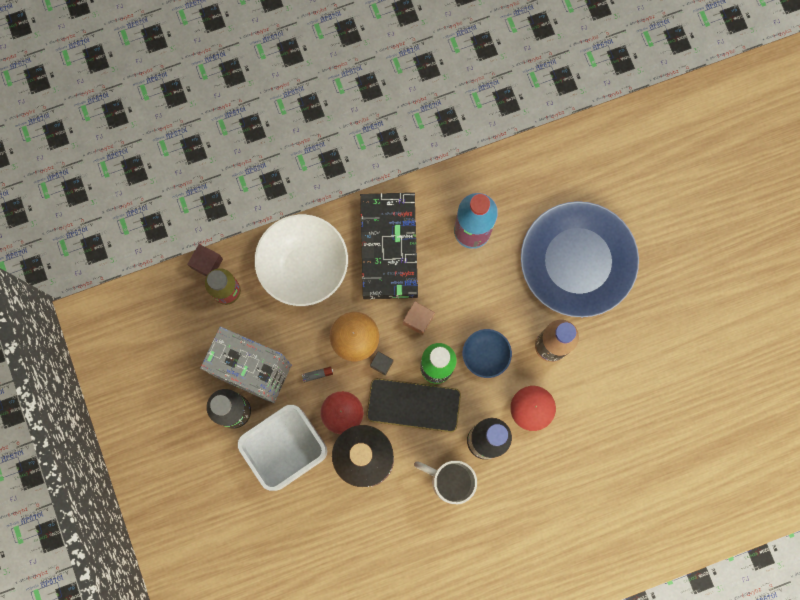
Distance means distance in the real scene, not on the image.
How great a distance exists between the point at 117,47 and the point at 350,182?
703mm

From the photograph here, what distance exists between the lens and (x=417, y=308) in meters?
1.832

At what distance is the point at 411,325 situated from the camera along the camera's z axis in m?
1.828

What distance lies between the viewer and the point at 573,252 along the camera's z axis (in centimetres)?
188.3

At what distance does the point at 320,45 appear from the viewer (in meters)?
2.908

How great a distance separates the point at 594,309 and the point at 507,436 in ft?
1.142

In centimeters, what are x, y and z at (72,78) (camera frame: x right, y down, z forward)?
(-84.2, -56.9, 289.3)

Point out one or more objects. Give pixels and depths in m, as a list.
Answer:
- block (418, 318): 1.829 m
- box (246, 364): 1.687 m

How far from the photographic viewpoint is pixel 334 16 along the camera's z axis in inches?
115.00

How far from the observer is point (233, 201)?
2841mm

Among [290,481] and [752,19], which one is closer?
[290,481]

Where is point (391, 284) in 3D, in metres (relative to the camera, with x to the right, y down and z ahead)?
(-0.014, -0.025, 1.838)

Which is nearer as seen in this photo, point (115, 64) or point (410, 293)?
point (410, 293)

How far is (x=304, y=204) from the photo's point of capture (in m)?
2.840

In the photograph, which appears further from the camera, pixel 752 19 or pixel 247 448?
pixel 752 19

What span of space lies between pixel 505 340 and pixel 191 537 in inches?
23.59

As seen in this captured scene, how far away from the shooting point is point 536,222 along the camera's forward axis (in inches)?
73.86

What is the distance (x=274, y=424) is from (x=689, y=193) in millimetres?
796
